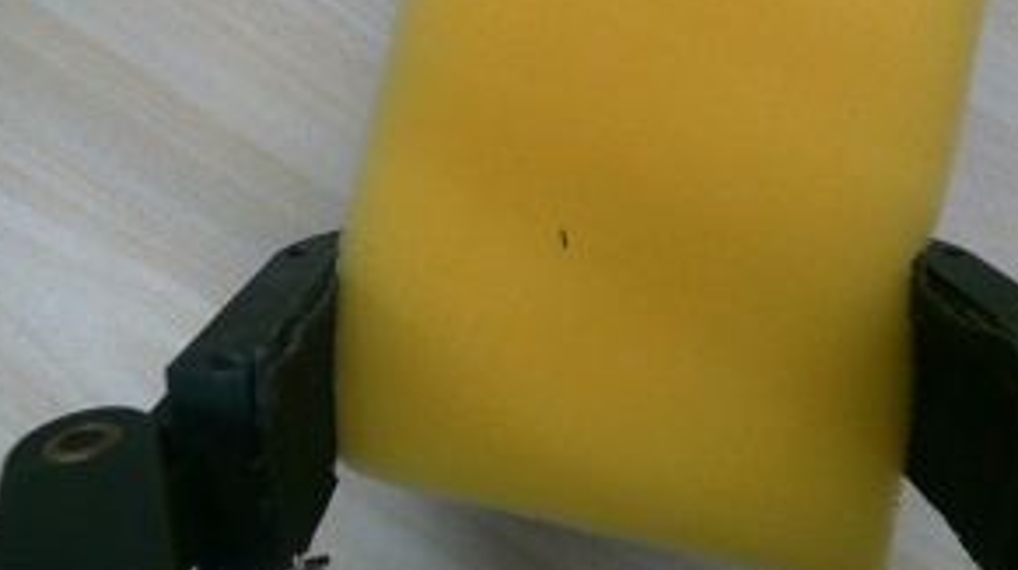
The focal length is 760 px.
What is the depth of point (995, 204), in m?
0.146
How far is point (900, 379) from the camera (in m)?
0.088
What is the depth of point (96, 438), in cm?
6.5
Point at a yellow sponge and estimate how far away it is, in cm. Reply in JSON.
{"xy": [659, 155], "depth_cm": 8.7}
